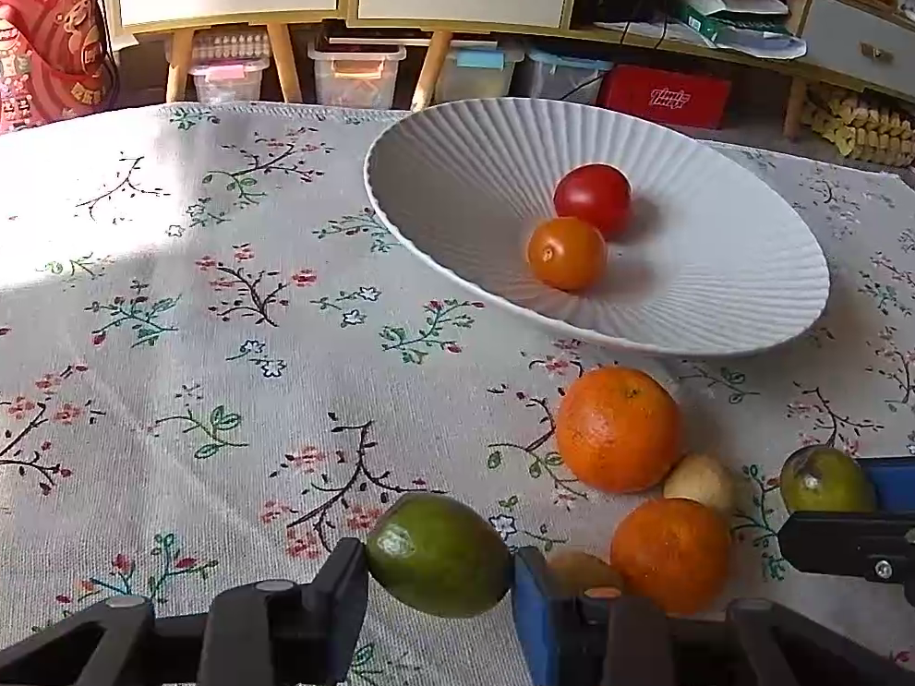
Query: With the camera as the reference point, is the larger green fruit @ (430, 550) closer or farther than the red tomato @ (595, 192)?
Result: closer
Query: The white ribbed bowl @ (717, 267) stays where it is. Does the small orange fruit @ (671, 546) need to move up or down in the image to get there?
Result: up
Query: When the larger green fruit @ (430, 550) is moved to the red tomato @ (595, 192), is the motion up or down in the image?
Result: up
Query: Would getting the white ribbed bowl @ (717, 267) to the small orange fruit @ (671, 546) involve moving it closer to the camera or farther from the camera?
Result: closer
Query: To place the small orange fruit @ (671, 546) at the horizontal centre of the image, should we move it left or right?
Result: left
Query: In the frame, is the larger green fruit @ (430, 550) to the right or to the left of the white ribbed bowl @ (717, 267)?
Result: left
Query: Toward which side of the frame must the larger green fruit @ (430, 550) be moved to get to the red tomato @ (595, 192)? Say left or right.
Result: right
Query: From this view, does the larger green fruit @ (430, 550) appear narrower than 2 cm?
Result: nope
